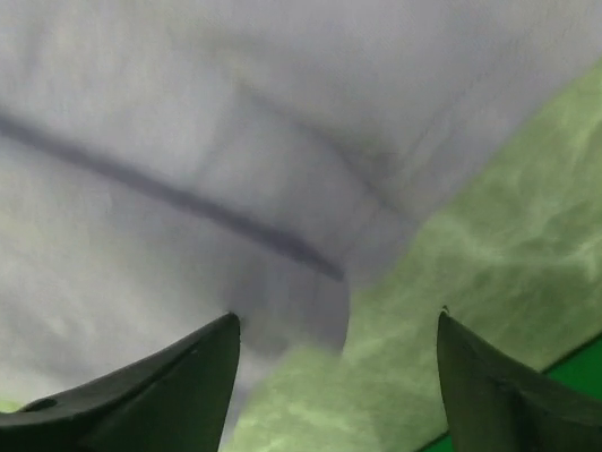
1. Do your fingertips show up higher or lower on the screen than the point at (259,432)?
Higher.
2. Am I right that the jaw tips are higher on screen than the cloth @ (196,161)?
No.
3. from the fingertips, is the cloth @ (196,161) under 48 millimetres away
No.
